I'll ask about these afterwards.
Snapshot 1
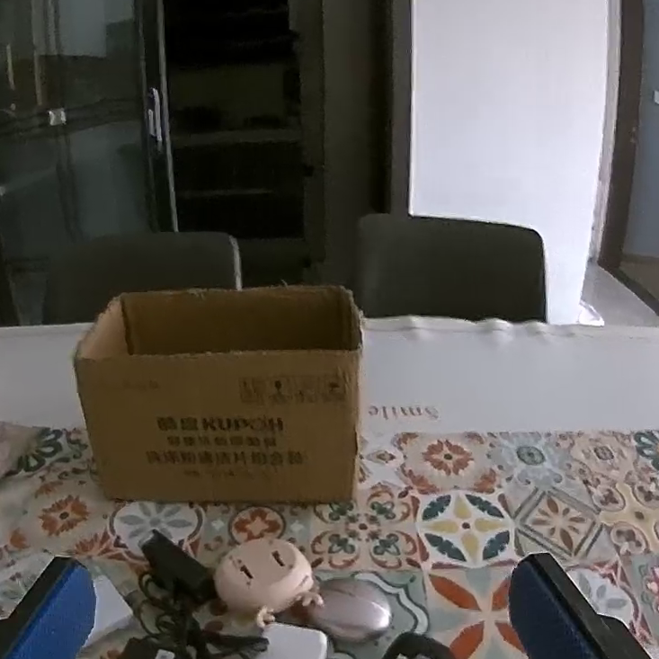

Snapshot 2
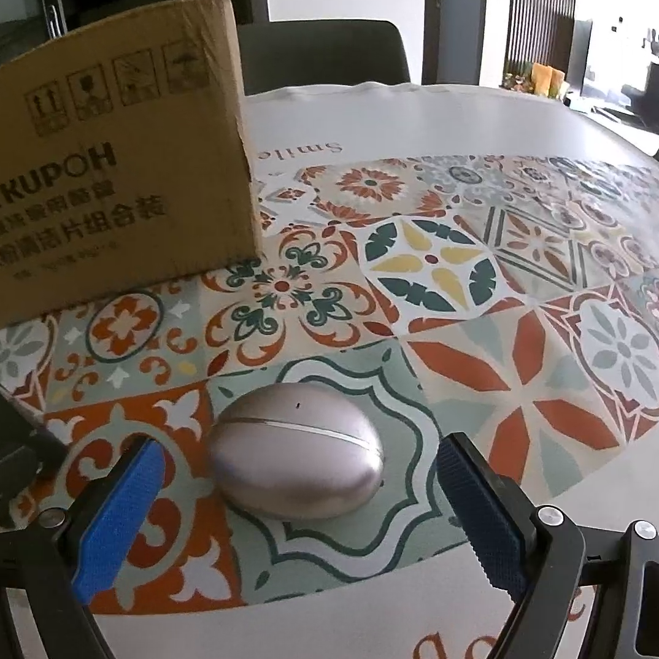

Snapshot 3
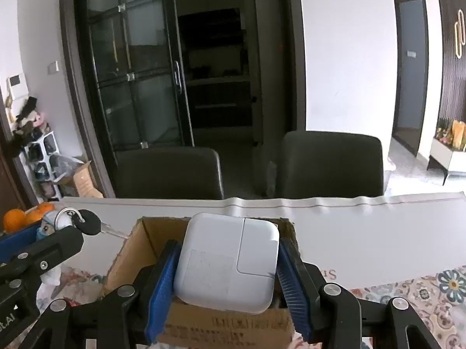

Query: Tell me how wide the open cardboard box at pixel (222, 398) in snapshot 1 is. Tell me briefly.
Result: Something like 0.229 m.
